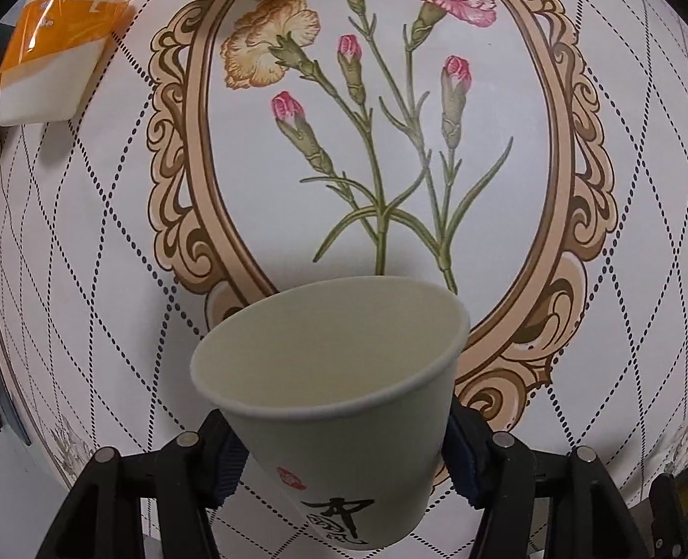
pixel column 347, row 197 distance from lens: 0.105 meters
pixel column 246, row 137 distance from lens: 0.104 meters
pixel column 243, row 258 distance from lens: 0.115 meters
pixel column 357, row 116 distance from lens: 0.098 meters
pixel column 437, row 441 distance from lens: 0.077 meters
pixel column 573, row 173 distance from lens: 0.091 meters
